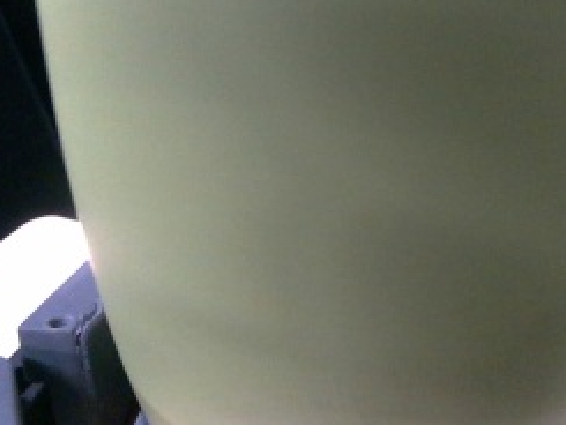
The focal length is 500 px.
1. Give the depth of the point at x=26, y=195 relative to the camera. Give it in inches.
Close to 48.5 inches.
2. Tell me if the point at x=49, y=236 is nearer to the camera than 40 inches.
Yes.
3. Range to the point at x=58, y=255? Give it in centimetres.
Roughly 49.8 centimetres.
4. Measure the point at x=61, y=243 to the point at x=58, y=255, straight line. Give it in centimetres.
Approximately 1.9 centimetres.
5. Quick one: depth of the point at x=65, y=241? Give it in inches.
About 20.3 inches from the camera.
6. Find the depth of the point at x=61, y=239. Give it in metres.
Close to 0.519 metres.
